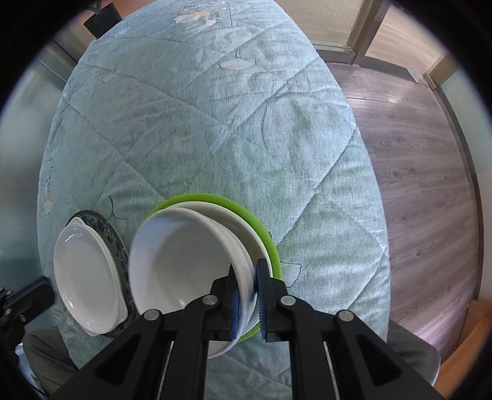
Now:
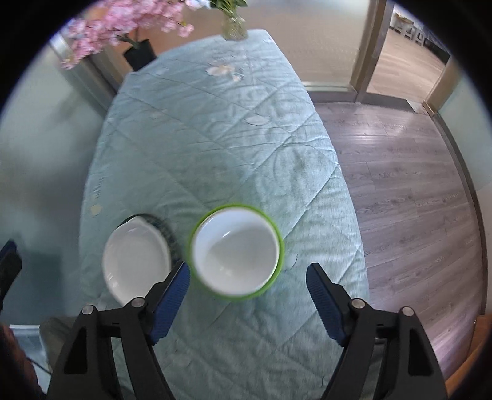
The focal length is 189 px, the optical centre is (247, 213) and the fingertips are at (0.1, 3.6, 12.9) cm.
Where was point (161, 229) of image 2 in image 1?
[105, 232]
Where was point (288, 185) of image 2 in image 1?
[285, 154]
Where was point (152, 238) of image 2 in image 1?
[96, 245]
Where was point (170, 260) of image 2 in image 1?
[117, 274]
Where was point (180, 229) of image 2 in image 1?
[130, 229]
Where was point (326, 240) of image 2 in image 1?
[344, 242]
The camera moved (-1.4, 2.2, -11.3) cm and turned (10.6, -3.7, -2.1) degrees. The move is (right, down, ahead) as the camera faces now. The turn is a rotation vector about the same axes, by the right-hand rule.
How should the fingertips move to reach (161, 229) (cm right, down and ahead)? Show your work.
Match in image 1: (105, 232)
Lens distortion: too large to triangulate
Depth by eye ≈ 29.9 cm
Right of the camera ≈ -14.7 cm
Down from the camera ≈ 2.8 cm
From the fingertips = (right, down, depth) - fingertips = (-14.7, 2.8, 29.9) - (0.1, 3.6, 12.9) = (-14.8, -0.8, 17.0) cm
Between the fingers? no
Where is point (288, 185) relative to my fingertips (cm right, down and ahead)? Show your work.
Match in image 1: (285, 154)
Lens distortion: small
Corrected for the turn = (285, 154) rotated by (-10.6, 3.7, 2.1) degrees = (298, 192)
Parallax in x = 298 - 288 = 10 px
Pixels from centre = 298 - 247 = 51 px
Depth = (focal length × move right - pixels from centre × move ahead) / parallax = (189 × (-1.4) - 51 × (-11.3)) / 10 = (-264.6 - (-576.3)) / 10 = 311.7 / 10 = 31.2 cm
Right of the camera ≈ 6.9 cm
Down from the camera ≈ -4.6 cm
From the fingertips = (right, down, depth) - fingertips = (6.9, -4.6, 31.2) - (0.1, 3.6, 12.9) = (6.8, -8.2, 18.3) cm
Between the fingers? no
